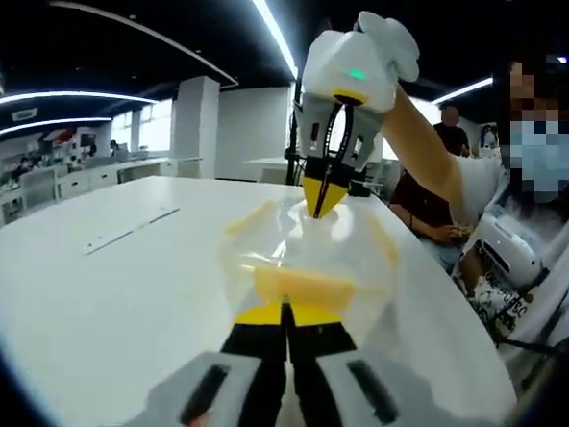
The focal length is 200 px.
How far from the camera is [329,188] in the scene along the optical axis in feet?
0.67

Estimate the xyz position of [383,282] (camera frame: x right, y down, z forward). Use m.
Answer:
(0.133, 0.094, 0.240)

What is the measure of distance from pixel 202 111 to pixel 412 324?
447.2 cm

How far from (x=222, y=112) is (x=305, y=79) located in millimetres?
5256

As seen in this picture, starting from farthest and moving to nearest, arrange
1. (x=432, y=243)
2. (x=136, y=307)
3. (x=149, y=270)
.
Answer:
(x=432, y=243), (x=149, y=270), (x=136, y=307)

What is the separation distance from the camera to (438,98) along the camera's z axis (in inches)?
130.74

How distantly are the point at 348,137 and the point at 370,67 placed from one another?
0.266ft

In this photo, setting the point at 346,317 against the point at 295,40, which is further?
the point at 295,40

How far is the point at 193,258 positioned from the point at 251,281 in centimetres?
10.1

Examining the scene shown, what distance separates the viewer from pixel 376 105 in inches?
4.78

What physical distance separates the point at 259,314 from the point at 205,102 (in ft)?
14.91

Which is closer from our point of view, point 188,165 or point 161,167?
point 161,167

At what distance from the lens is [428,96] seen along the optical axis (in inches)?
135.57

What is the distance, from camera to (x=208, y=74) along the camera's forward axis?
343.7cm

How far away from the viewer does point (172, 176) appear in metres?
2.80

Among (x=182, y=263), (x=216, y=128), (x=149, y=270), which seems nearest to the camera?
(x=149, y=270)

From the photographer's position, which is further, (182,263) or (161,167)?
(161,167)

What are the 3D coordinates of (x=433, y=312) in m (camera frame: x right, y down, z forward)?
(0.178, 0.119, 0.171)

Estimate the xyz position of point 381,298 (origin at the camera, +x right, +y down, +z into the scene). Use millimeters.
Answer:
(116, 103, 209)

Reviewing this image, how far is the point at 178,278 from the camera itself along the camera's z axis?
0.22 m

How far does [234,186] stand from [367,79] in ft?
2.47

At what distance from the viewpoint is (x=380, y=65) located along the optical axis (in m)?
0.10

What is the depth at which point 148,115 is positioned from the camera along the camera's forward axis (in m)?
4.52
